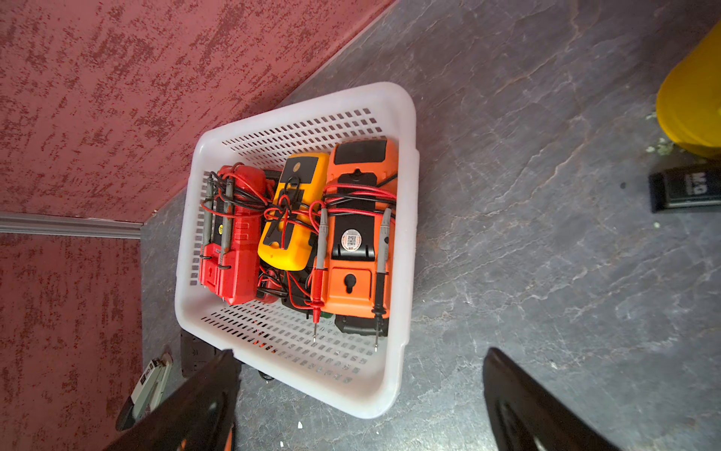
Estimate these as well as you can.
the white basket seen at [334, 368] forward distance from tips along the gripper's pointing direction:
3.8 inches.
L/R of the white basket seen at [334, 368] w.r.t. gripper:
Left.
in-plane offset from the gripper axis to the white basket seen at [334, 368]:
Left: 0.9 inches, then down: 5.5 inches.
